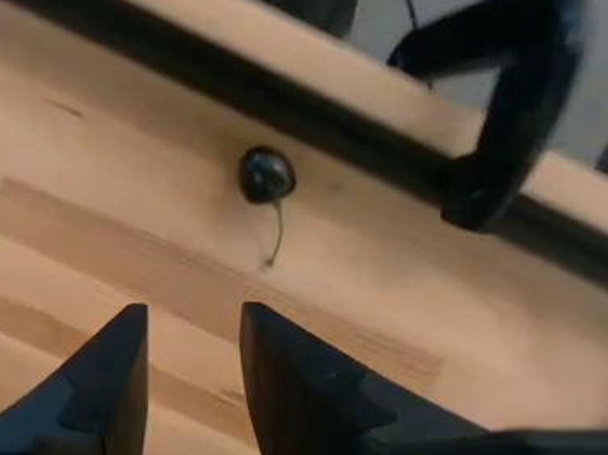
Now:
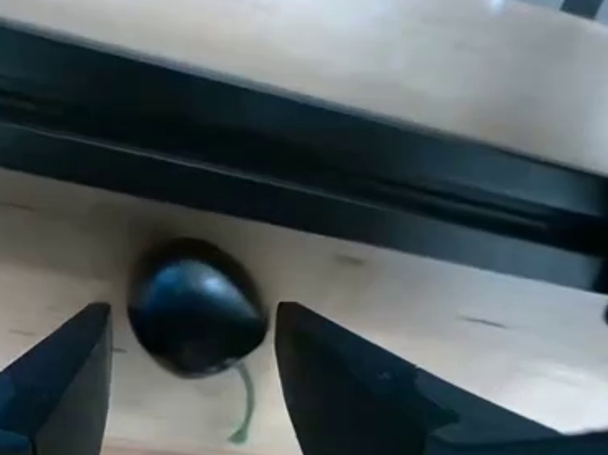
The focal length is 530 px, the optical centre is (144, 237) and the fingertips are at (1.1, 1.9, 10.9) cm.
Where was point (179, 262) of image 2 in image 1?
[264, 154]
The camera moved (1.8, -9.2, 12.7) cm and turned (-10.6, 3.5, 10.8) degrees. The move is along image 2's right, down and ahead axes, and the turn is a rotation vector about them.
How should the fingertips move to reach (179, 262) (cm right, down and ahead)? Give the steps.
Same point in image 1: (264, 154)
Lens distortion: small
With the camera's turn undone = (264, 154) rotated by (10.6, -3.5, -10.8) degrees = (208, 32)
Parallax in y = 32 - 262 = -230 px
Pixels from centre = 32 - 237 = -205 px
Depth = (focal length · move down - pixels from centre · move ahead) / parallax = (530 · (-9.2) - (-205) · 12.7) / (-230) = (-4876 - (-2603.5)) / (-230) = -2272.5 / (-230) = 9.9 cm
Right of the camera = (x - centre x) · depth / focal length = (179 - 144) · 9.9 / 530 = 0.7 cm
Down from the camera = (y - centre y) · depth / focal length = (262 - 237) · 9.9 / 530 = 0.5 cm
From the fingertips = (right, down, depth) - fingertips = (0.7, 0.5, 9.9) - (1.1, 1.9, 10.9) = (-0.4, -1.4, -1.0) cm
Between the fingers? maybe
